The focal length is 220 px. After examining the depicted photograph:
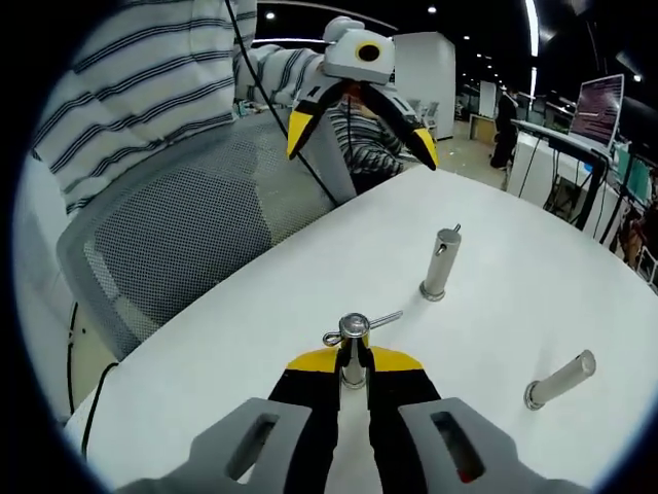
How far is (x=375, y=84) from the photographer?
0.669ft

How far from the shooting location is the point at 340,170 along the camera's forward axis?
1.083 ft

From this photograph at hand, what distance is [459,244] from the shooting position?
149 mm

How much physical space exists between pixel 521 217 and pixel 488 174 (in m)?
3.08

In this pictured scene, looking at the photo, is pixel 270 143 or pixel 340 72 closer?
pixel 340 72

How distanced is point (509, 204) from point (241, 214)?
45.4 cm

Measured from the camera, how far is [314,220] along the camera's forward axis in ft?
1.05

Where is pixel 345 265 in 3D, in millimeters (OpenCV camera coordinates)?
(2, 14, 228)

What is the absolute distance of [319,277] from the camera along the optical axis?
216mm

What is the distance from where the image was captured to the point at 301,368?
83 mm

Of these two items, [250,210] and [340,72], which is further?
[250,210]

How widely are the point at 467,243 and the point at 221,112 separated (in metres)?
0.36

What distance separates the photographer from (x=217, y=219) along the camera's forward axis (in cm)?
24.6

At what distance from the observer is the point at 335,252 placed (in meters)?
0.24

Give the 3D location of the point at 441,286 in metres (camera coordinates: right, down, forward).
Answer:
(0.087, 0.031, 0.178)

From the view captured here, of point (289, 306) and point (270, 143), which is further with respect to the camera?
point (270, 143)

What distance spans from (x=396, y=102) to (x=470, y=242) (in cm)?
19.2

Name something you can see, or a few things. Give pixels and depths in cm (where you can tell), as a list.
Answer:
- thin wire cotter pin [387,318]
- short upright grey metal pin [355,329]: 9.4 cm
